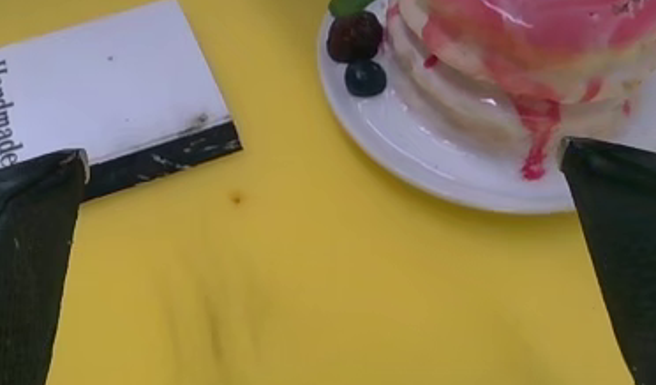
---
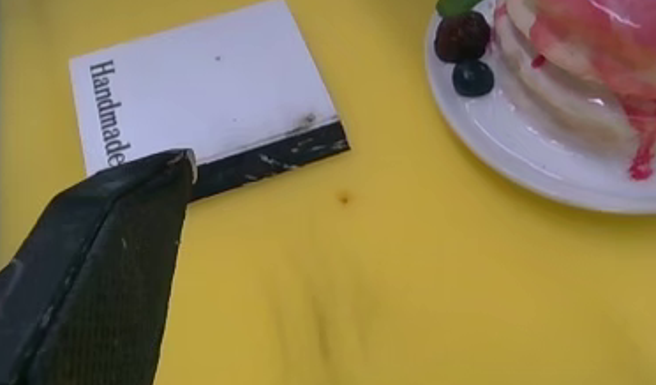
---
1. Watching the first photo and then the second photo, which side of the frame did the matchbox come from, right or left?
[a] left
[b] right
a
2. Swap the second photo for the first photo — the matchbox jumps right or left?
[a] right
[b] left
b
